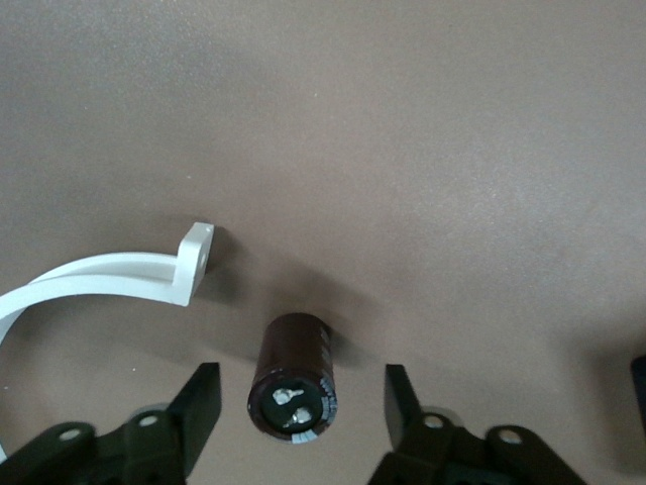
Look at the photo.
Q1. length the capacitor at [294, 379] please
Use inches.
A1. My estimate is 1.9 in.

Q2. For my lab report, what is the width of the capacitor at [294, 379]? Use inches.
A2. Somewhere near 1.1 in.

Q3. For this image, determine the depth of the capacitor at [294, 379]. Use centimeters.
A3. Around 12.2 cm.

